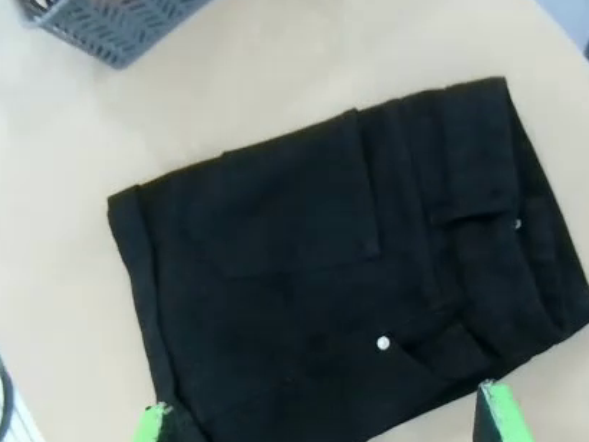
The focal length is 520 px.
**Question:** Camera-to-tiny white button at pixel (384, 343) range?
Options: 33.7 cm | 67.2 cm
**Answer:** 33.7 cm

**Question:** Quick one: how much further out is the point at (309, 27) than the point at (431, 234)?
Options: 8.8 cm | 6.1 cm | 4.2 cm
**Answer:** 8.8 cm

**Question:** Say the depth of the point at (512, 224).
Options: 44.3 cm | 31.3 cm
**Answer:** 31.3 cm

